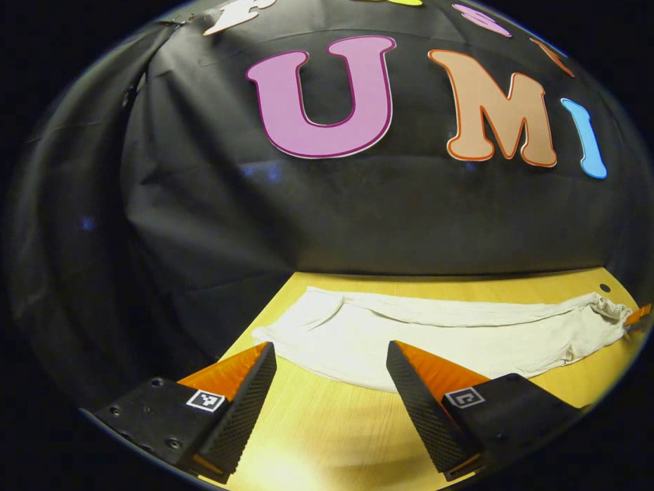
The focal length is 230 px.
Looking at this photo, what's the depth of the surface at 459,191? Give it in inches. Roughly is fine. 15 in
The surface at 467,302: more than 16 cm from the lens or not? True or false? True
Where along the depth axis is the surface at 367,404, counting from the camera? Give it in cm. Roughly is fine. 22 cm
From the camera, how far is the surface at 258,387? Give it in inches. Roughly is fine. 4 in
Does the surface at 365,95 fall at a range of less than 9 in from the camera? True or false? False
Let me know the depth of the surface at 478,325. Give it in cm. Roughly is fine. 30 cm
